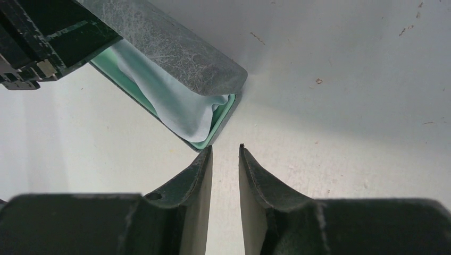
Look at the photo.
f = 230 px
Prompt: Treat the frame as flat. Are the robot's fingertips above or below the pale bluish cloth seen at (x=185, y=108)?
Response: The robot's fingertips appear below the pale bluish cloth seen at (x=185, y=108) in the frame.

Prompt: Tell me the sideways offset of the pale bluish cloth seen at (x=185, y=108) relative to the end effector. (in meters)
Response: 0.037 meters left to line up with the pale bluish cloth seen at (x=185, y=108).

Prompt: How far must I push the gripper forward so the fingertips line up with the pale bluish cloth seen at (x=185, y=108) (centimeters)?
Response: Roughly 6.7 centimeters.

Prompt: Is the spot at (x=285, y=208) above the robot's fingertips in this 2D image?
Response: No.

